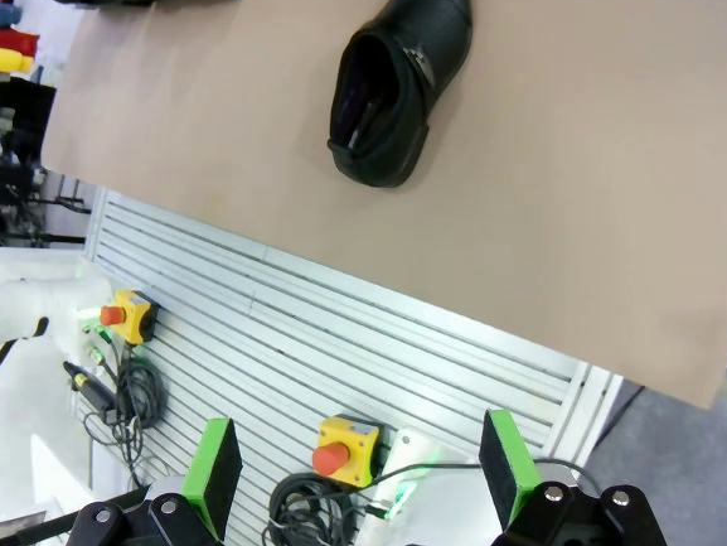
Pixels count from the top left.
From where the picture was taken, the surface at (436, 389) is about 58cm away.
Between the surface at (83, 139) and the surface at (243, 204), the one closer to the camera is the surface at (243, 204).
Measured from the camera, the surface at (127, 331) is 76cm away.
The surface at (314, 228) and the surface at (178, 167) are 25cm apart.
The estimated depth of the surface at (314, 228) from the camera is 50cm.
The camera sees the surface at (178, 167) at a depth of 60cm.
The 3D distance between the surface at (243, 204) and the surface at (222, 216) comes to 4cm.
